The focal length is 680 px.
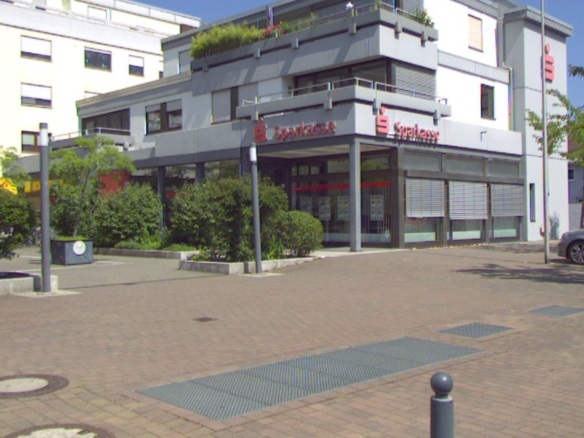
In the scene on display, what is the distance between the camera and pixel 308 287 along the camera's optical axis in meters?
12.5

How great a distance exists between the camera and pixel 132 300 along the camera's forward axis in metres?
10.8

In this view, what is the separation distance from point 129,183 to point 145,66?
59.8ft

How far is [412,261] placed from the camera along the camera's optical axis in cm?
1767

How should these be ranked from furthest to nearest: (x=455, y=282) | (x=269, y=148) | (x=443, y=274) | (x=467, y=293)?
(x=269, y=148)
(x=443, y=274)
(x=455, y=282)
(x=467, y=293)

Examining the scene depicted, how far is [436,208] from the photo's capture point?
23854 millimetres

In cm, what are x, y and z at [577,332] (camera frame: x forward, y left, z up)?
(837, -340, -130)

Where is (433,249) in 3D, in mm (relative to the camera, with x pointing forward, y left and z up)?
(21874, -4447, -909)

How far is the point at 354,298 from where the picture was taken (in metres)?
11.1

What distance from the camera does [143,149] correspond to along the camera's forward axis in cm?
2845

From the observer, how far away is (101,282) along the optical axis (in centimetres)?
1439

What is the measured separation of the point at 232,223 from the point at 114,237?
33.0 feet

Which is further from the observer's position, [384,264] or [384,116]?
[384,116]

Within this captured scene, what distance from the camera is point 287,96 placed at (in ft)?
74.0

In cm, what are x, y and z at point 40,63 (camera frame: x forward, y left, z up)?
(3978, 1491, 887)

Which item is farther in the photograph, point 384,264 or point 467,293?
point 384,264

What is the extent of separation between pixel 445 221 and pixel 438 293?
12998 millimetres

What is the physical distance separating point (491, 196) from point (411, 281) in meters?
14.8

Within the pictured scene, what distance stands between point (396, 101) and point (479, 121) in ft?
21.4

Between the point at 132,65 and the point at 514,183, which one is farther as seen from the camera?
the point at 132,65

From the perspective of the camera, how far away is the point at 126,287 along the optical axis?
13.3m

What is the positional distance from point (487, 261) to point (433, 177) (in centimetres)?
629

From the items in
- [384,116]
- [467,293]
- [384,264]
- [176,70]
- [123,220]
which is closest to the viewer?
[467,293]
